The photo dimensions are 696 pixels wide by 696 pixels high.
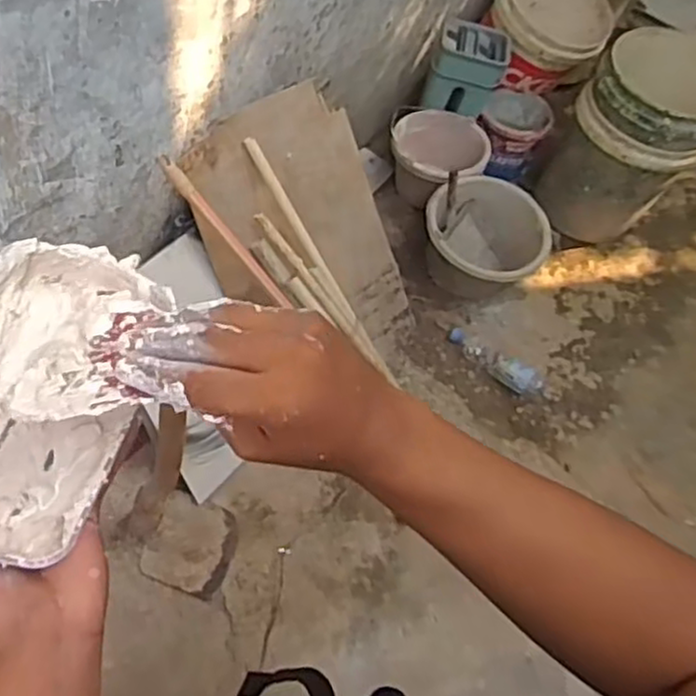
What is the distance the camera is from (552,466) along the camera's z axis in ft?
6.09

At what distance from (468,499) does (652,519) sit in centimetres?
160.6

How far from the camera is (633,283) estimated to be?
7.344 ft

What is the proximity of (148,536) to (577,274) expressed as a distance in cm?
140.6

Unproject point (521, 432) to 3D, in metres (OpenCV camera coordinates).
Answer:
(0.408, 0.196, 1.898)

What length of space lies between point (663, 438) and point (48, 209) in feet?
5.30

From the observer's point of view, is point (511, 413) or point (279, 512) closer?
point (279, 512)

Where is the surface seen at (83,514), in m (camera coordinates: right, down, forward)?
(-0.135, 0.084, 0.363)

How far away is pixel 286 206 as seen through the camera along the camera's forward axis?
1388 millimetres

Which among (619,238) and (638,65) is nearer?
(638,65)

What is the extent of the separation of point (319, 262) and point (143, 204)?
38.9cm

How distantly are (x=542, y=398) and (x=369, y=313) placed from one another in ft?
1.63

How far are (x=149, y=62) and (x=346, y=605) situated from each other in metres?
1.12

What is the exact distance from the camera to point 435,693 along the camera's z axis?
150.5 cm

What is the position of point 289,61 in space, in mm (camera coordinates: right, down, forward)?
(-115, -567, 1379)

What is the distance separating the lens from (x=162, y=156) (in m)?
1.16

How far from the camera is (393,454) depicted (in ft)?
1.32

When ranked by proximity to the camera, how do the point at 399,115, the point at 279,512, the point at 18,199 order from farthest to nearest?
the point at 399,115, the point at 279,512, the point at 18,199

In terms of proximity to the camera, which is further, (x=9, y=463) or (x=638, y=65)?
(x=638, y=65)

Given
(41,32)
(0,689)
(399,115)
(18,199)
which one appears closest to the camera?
(0,689)

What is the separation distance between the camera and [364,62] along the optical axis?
1.76 m

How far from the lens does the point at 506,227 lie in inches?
77.67

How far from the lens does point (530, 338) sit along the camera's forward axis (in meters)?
2.04
